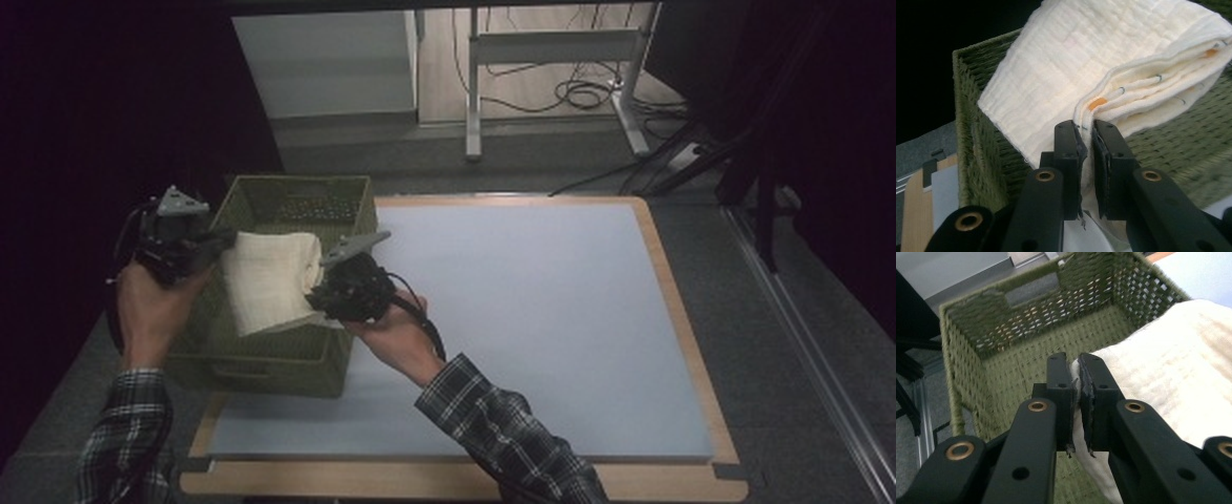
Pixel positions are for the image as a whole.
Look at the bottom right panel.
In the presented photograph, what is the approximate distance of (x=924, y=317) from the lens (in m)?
1.045

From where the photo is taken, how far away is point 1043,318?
37.9 cm

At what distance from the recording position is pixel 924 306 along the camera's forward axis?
101.4 cm

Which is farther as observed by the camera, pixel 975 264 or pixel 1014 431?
pixel 975 264

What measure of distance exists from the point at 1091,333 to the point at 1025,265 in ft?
4.796

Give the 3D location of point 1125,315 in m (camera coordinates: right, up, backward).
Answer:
(0.100, 0.102, -0.374)

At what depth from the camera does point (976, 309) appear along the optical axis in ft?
1.045

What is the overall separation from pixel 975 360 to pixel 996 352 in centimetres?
4.8

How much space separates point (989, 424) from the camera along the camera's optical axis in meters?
0.298

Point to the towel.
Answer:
[1197, 389]

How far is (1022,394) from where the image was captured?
0.339m

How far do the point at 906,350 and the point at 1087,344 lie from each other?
1098 mm

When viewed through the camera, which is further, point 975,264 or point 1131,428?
point 975,264

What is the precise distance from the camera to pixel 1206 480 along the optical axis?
0.163ft

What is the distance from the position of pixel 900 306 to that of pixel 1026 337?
2.947ft

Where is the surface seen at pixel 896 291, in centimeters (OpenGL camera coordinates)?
(-69.8, 36.1, -92.3)

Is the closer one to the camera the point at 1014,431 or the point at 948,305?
the point at 1014,431

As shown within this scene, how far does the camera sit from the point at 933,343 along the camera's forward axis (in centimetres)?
110.5
